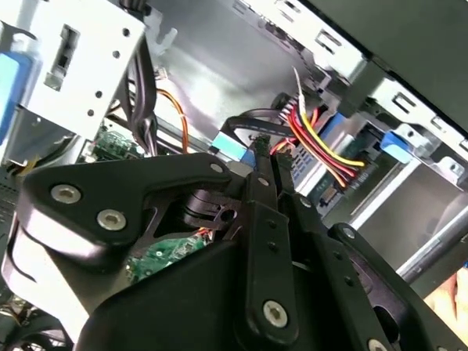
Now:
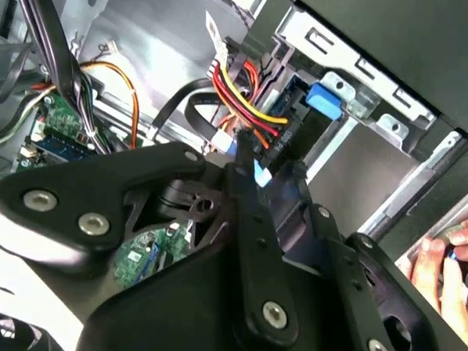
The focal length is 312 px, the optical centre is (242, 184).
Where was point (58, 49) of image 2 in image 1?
[149, 95]
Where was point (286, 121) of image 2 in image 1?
[362, 164]
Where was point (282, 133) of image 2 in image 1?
[359, 174]
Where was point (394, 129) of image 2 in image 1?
[451, 168]
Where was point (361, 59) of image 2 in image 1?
[437, 116]
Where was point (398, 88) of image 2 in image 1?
[464, 139]
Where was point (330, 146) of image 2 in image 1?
[395, 182]
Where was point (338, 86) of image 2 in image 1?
[409, 135]
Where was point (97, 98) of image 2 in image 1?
hidden
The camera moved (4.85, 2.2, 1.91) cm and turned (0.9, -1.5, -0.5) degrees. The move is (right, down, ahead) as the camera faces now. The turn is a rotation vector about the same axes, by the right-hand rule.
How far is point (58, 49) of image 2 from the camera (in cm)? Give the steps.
Match in image 1: (149, 95)
Lens distortion: small
With the camera's turn undone = (149, 95) rotated by (-0.9, 1.5, 0.5) degrees = (159, 100)
Disparity in x = 159 - 58 = 101 px
Pixels from centre = 159 - 242 = -83 px
Depth = (focal length * move right - pixels from centre * move ahead) / disparity = (312 * 4.85 - (-83) * 1.91) / 101 = (1513.2 - (-158.53)) / 101 = 1671.73 / 101 = 16.6 cm
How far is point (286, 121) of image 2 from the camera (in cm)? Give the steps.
Match in image 1: (362, 164)
Lens distortion: small
With the camera's turn undone = (362, 164) rotated by (-0.9, 1.5, 0.5) degrees = (372, 170)
Disparity in x = 372 - 286 = 86 px
Pixels from centre = 372 - 242 = 130 px
Depth = (focal length * move right - pixels from centre * move ahead) / disparity = (312 * 4.85 - 130 * 1.91) / 86 = (1513.2 - 248.3) / 86 = 1264.9 / 86 = 14.7 cm
